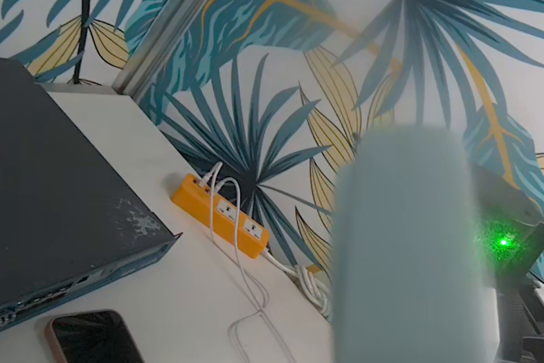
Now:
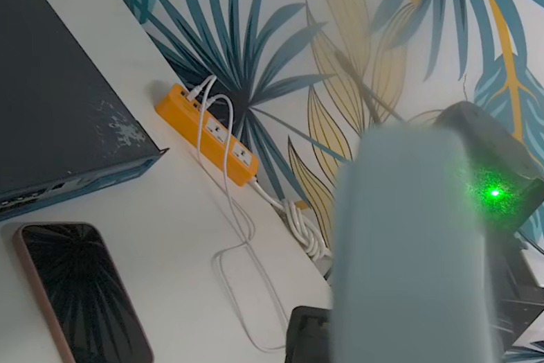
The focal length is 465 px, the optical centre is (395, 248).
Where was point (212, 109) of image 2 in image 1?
[223, 191]
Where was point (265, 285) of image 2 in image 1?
[281, 349]
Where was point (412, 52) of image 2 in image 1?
[399, 115]
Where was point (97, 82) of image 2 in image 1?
[116, 183]
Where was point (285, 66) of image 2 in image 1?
[286, 144]
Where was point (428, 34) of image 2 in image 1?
[412, 98]
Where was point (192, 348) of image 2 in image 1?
out of view
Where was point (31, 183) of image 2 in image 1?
[58, 280]
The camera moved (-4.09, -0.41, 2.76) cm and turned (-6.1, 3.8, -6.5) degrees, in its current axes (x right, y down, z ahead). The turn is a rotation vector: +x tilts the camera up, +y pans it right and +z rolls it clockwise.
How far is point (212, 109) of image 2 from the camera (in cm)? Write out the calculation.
In image 1: (223, 191)
Lens distortion: small, but non-square pixels can throw off triangulation
Estimated depth: about 79.3 cm
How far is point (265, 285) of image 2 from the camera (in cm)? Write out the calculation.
In image 1: (281, 349)
Lens distortion: small, but non-square pixels can throw off triangulation
Estimated depth: about 66.2 cm
